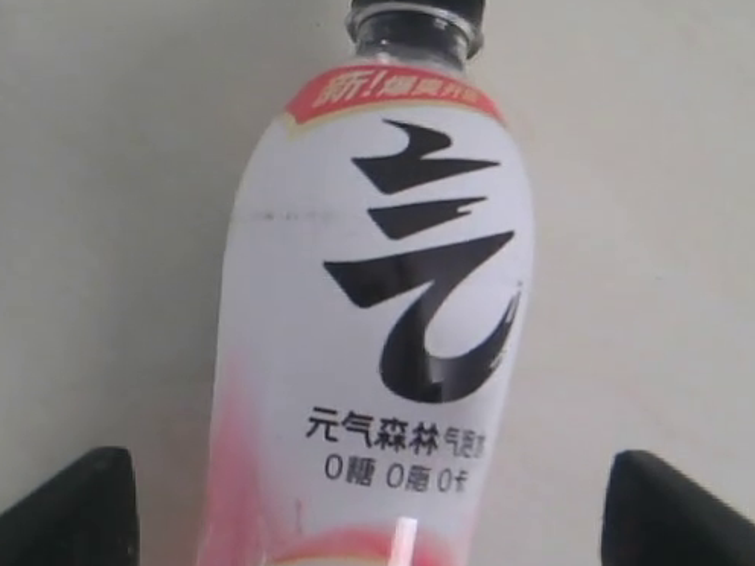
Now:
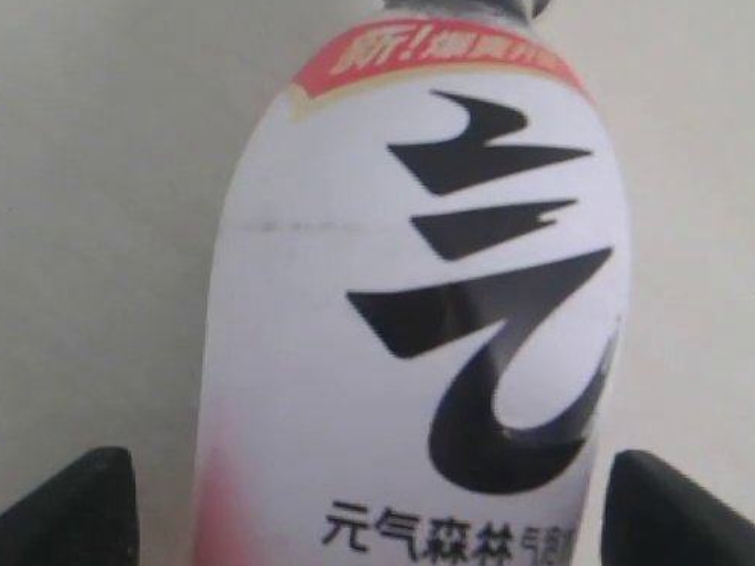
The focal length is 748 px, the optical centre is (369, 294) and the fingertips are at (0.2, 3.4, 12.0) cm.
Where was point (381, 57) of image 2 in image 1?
[349, 94]
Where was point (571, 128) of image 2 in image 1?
[484, 146]
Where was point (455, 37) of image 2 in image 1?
[402, 79]
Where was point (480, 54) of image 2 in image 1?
[420, 92]
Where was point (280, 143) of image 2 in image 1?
[276, 156]
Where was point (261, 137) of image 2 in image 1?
[262, 151]
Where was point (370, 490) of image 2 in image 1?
[338, 399]
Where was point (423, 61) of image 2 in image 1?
[379, 98]
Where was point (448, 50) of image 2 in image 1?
[396, 90]
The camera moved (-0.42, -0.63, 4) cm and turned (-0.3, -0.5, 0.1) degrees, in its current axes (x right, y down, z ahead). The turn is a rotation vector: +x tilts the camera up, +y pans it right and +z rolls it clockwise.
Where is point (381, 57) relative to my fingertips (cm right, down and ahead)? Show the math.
In image 1: (349, 94)
Lens distortion: small
Corrected for the turn = (349, 94) rotated by (0.3, 0.5, -0.1) degrees = (355, 90)
Disparity in y = 90 − 57 = 33 px
Pixels from centre = 90 − 294 = -204 px
Depth = (focal length × move down − pixels from centre × move ahead) / disparity = (748 × (-0.63) − (-204) × 4) / 33 = (-471.24 − (-816)) / 33 = 344.76 / 33 = 10.4 cm
Right of the camera = (x − centre x) × depth / focal length = (381 − 369) × 10.4 / 748 = 0.2 cm
Down from the camera = (y − centre y) × depth / focal length = (57 − 294) × 10.4 / 748 = -3.3 cm
From the fingertips = (right, down, depth) − fingertips = (0.2, -3.3, 10.4) − (0.2, 3.4, 12.0) = (0.0, -6.7, -1.6) cm
Would the fingertips close on that exact spot? no
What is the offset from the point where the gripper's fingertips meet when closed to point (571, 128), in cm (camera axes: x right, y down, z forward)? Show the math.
In image 1: (484, 146)
Lens distortion: small
Corrected for the turn = (484, 146) rotated by (0.3, 0.5, -0.1) degrees = (491, 142)
Disparity in x = 491 − 571 = -80 px
Pixels from centre = 491 − 369 = 122 px
Depth = (focal length × move right − pixels from centre × move ahead) / disparity = (748 × (-0.42) − 122 × 4) / (-80) = (-314.16 − 488) / (-80) = -802.16 / (-80) = 10.0 cm
Right of the camera = (x − centre x) × depth / focal length = (571 − 369) × 10.0 / 748 = 2.7 cm
Down from the camera = (y − centre y) × depth / focal length = (128 − 294) × 10.0 / 748 = -2.2 cm
From the fingertips = (right, down, depth) − fingertips = (2.7, -2.2, 10.0) − (0.2, 3.4, 12.0) = (2.5, -5.6, -2.0) cm
Would the fingertips close on that exact spot? no
